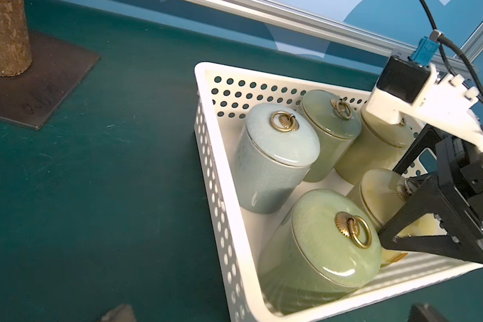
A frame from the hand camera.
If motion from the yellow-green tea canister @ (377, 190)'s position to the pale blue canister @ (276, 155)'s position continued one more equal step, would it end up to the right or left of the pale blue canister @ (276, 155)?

Left.

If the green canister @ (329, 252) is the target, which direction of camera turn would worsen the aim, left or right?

Left.

